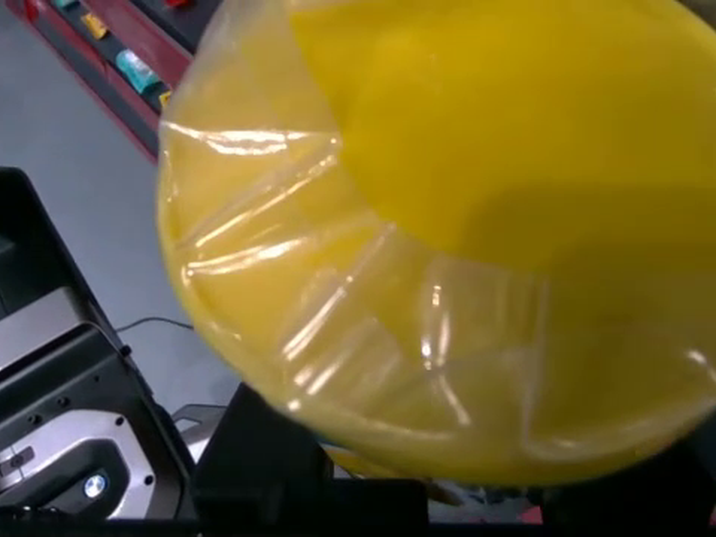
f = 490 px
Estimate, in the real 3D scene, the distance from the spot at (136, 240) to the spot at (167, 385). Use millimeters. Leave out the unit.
446
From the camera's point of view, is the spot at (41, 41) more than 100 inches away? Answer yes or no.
No
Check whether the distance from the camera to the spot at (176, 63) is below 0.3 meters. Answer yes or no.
No
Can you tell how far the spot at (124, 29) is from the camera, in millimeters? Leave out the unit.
440
